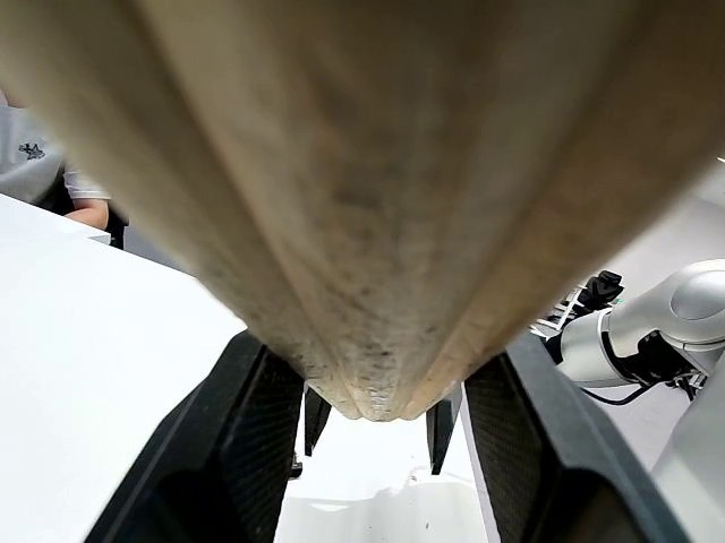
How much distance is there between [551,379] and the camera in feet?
0.21

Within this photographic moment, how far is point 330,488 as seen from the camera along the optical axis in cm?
33.3

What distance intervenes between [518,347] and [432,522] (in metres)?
0.34

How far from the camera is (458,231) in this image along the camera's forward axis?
4.1 centimetres

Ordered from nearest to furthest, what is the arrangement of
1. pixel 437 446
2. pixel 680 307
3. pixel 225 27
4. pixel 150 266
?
pixel 225 27, pixel 437 446, pixel 680 307, pixel 150 266

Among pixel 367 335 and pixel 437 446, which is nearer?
pixel 367 335

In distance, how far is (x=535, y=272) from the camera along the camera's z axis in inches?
1.84

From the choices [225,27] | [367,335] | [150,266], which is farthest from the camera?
[150,266]

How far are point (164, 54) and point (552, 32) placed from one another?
0.03 m

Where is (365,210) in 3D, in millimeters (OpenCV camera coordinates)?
(-1, -10, 40)

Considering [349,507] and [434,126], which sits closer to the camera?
[434,126]

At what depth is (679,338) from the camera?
10.18 inches

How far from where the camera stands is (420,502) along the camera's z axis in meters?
0.35

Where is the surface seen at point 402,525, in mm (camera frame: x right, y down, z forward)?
(28, 218, 322)

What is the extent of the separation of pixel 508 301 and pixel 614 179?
2.1 cm

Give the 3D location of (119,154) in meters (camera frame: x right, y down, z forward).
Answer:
(-0.028, -0.015, 0.038)

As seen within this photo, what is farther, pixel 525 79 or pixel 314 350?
pixel 314 350

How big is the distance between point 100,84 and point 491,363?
0.07 metres

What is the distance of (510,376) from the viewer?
64mm

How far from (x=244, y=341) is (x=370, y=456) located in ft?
1.19

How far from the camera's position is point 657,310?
277mm

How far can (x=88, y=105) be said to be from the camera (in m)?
0.03
